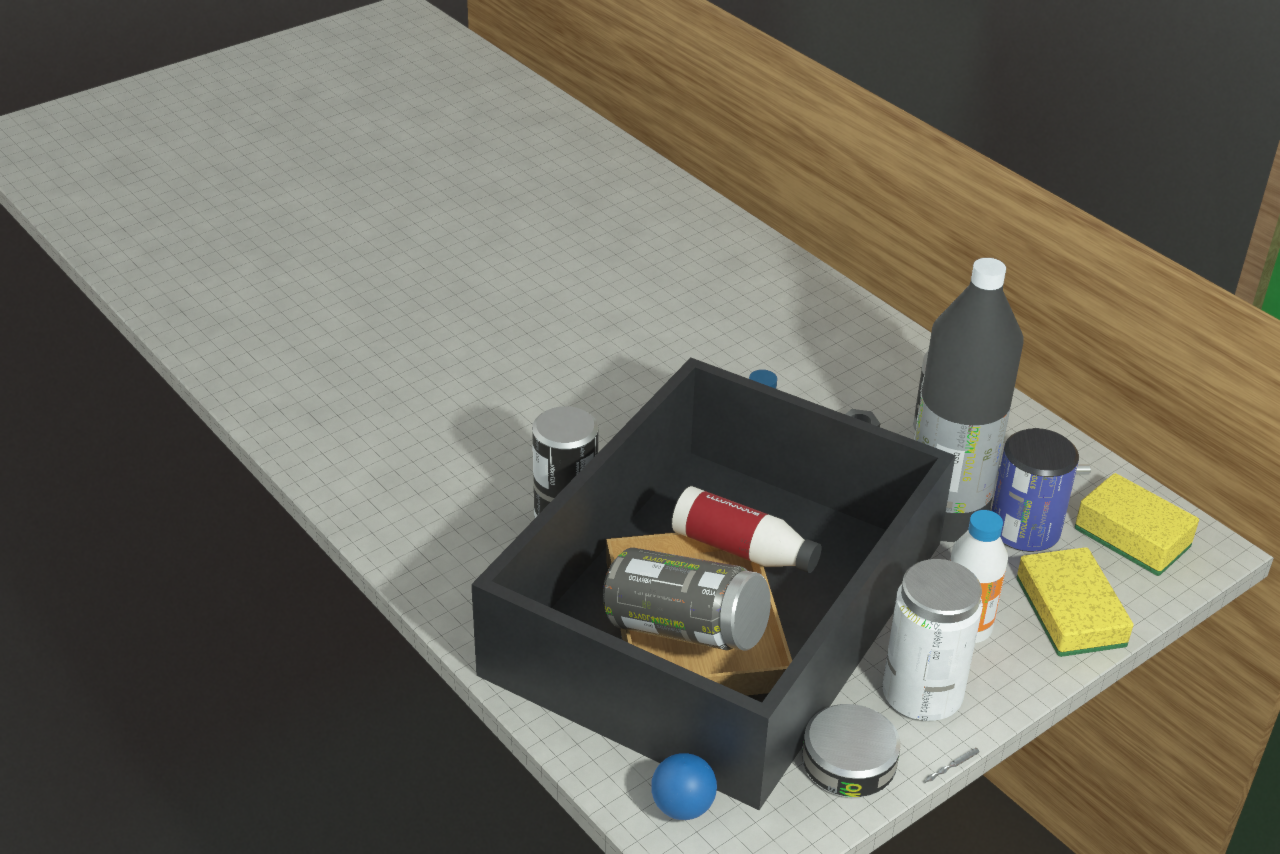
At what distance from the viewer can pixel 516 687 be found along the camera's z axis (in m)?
1.60

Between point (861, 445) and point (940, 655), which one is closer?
point (940, 655)

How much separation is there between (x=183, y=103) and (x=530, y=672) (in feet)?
4.07

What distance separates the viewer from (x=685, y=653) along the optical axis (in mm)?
1639

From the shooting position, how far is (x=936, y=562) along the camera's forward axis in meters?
1.55

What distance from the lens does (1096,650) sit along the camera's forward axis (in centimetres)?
166.4

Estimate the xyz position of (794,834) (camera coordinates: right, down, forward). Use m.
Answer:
(0.133, 0.351, 1.492)

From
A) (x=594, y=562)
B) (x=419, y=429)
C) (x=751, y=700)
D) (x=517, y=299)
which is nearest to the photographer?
(x=751, y=700)

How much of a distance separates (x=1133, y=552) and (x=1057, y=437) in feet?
0.47

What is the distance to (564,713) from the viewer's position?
1.58 m

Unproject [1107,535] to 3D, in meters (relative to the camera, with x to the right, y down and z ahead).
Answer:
(0.479, 0.111, 1.772)

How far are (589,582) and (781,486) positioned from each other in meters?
0.25

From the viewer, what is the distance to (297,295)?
2098 mm

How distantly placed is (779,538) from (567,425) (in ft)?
0.79

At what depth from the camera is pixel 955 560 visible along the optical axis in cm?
162.6

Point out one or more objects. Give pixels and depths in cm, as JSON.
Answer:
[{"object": "sponge", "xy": [1074, 602], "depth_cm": 167.3}, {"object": "jar", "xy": [686, 599], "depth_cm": 154.0}]

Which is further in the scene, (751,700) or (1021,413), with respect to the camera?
(1021,413)

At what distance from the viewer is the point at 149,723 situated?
257.0 centimetres
